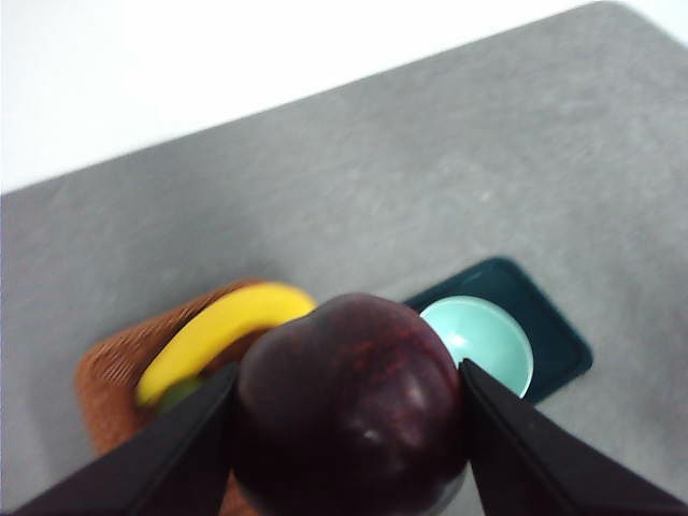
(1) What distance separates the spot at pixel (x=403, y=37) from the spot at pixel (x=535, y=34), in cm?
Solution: Estimated: 27.8 centimetres.
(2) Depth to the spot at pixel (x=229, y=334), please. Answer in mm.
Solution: Close to 440 millimetres.
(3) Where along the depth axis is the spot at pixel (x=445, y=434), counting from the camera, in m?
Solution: Depth: 0.096 metres.
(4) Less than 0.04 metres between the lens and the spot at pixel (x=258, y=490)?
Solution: no
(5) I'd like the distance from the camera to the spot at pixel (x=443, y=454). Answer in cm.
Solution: Around 9.5 centimetres.
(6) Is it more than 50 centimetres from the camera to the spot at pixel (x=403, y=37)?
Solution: yes
